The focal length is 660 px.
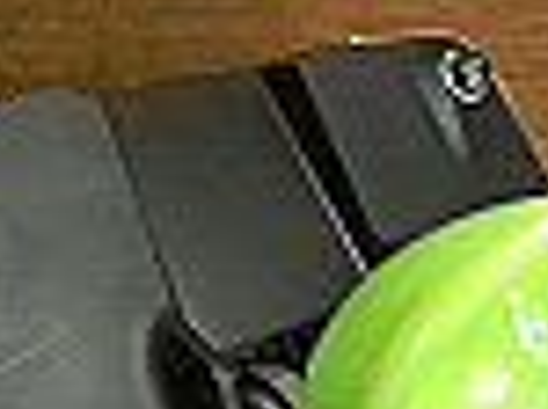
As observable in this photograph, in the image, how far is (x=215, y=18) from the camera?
2.476 ft

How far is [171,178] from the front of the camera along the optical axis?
0.55m

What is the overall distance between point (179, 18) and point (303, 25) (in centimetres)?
15.1

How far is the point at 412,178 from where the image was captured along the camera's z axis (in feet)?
2.00

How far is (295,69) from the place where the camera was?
608mm

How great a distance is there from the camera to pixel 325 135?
0.59 m

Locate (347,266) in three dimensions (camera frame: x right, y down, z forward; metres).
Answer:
(0.059, 0.052, 0.567)

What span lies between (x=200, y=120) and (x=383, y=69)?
18.2cm

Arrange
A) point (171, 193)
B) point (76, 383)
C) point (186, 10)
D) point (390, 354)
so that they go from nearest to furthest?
1. point (390, 354)
2. point (76, 383)
3. point (171, 193)
4. point (186, 10)

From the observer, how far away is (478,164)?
2.139 ft

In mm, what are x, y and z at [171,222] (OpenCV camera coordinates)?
(-82, 15, 526)

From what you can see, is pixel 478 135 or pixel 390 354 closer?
pixel 390 354

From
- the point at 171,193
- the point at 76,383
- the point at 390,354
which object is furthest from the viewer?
the point at 171,193

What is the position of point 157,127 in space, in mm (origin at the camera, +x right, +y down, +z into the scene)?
(-102, -67, 571)

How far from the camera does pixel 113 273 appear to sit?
44.9cm

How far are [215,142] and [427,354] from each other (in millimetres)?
467

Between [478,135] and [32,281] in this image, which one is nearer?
[32,281]

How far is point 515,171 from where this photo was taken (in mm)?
669

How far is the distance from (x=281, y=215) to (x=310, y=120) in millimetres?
94

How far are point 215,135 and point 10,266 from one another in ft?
0.76

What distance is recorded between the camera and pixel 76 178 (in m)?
0.47

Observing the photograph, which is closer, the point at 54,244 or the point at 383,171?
the point at 54,244

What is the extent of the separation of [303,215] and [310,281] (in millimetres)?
60
